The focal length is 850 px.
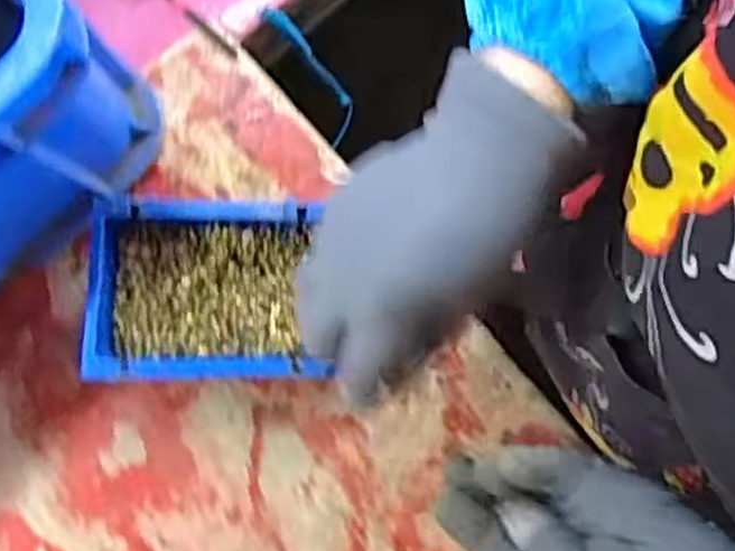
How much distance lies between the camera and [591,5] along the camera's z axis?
303 millimetres

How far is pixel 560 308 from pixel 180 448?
264 mm

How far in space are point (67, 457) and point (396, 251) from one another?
0.32 m

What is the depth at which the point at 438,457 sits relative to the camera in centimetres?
54.8

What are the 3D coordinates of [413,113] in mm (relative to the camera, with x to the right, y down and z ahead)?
(55, -191, 981)

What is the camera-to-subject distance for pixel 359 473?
1.811 feet

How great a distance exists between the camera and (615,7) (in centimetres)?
30.0

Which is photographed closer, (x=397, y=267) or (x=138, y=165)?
(x=397, y=267)

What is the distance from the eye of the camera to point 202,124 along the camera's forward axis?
563mm

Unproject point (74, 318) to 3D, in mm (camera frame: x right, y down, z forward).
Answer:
(-189, 26, 555)

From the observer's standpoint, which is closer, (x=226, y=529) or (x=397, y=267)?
(x=397, y=267)

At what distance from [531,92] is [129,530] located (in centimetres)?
38.4

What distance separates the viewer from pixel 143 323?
1.670 feet

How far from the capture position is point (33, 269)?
55.7 cm

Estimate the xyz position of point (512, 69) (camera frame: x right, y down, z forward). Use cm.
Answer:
(5.8, -8.2, 33.1)

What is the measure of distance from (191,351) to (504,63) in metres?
0.27

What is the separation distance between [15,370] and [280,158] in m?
0.22

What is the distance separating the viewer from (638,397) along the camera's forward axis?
1.309 feet

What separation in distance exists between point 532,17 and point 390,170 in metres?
0.09

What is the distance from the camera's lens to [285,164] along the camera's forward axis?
56.2 cm
